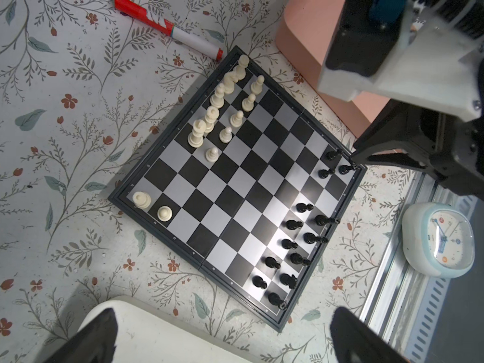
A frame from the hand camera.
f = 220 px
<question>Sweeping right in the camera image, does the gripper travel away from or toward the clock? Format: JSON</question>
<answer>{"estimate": "toward"}</answer>
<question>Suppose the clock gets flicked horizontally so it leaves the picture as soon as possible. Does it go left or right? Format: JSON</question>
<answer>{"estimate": "right"}</answer>
